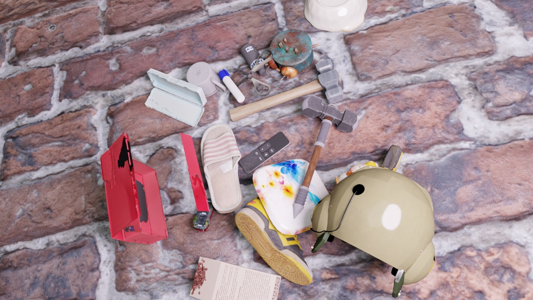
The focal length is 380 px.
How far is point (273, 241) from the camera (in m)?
0.884
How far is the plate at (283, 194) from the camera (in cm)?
93.0
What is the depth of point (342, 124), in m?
0.918
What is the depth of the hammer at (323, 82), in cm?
106.8
